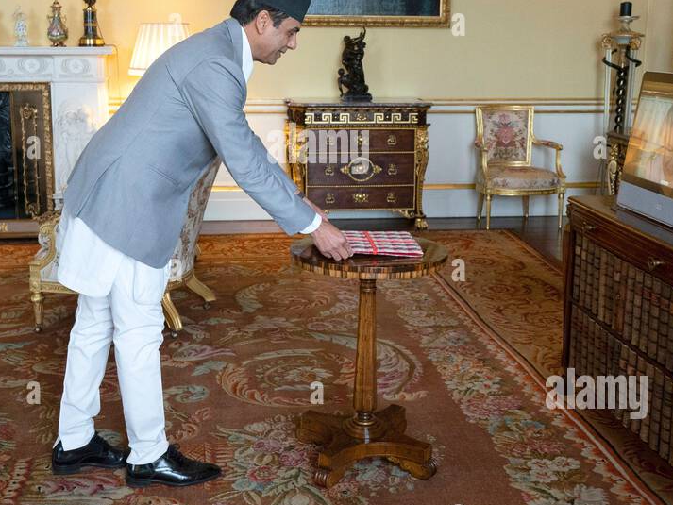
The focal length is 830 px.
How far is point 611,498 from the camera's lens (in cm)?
300

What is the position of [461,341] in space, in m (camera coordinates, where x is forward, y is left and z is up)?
(4.55, -0.67, -0.48)

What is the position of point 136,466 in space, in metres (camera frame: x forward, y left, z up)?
(3.01, 0.72, -0.76)

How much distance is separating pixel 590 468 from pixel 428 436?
0.64m

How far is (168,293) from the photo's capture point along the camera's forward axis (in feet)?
15.3

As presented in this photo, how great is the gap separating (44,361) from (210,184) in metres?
1.22

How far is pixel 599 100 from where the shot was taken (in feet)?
25.4

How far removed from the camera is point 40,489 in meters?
2.99

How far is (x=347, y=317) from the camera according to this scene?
491 centimetres

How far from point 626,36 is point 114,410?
5.42 metres

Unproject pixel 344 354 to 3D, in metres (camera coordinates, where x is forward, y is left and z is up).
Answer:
(4.35, -0.04, -0.53)

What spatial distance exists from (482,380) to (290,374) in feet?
3.04

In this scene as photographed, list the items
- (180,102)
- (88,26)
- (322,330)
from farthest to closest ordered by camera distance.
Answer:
(88,26), (322,330), (180,102)

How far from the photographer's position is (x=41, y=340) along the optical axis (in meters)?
4.46

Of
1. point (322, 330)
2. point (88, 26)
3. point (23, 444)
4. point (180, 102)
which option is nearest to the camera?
point (180, 102)

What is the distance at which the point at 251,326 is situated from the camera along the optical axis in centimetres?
473

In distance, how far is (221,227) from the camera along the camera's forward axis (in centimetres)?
729

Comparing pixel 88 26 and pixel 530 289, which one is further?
pixel 88 26

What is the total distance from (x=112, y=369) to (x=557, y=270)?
329 cm

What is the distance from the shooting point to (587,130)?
25.7 ft

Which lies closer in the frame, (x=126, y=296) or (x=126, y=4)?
(x=126, y=296)

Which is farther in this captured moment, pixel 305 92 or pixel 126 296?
pixel 305 92

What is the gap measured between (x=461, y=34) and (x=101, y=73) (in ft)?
10.5
